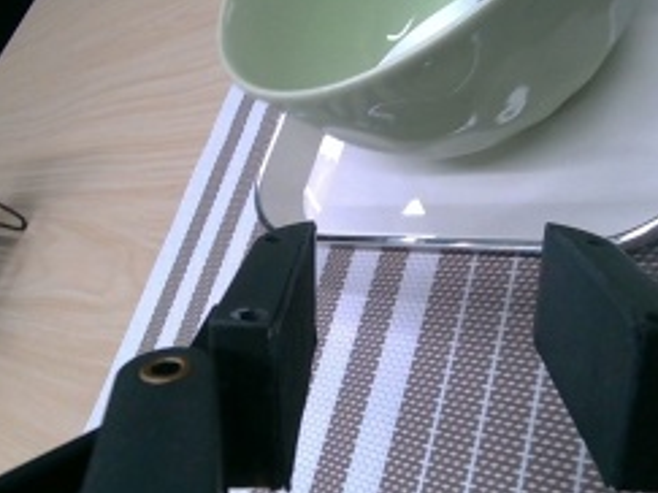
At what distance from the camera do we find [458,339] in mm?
161

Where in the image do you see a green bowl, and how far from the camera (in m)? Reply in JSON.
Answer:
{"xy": [515, 58], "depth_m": 0.123}

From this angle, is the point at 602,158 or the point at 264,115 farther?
the point at 264,115

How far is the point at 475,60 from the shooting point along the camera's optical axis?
11.8 cm

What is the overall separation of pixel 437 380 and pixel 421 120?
0.231ft

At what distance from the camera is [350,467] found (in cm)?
16.6

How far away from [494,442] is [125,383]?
0.10 meters

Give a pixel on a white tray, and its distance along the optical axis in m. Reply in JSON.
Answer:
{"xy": [637, 155], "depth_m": 0.145}

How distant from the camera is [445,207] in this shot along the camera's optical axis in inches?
7.04

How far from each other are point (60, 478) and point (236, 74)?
0.368 ft

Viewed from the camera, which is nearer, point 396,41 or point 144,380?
point 144,380

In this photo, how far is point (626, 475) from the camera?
0.238 ft

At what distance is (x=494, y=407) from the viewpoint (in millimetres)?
146

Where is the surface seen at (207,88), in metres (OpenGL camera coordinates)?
(-0.066, 0.086, -0.323)

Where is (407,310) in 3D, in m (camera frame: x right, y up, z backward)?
(0.024, -0.019, -0.176)

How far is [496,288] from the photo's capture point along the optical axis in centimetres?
15.9

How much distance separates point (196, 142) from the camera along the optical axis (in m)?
0.30

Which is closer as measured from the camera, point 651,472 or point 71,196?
point 651,472

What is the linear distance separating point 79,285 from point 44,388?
0.05m
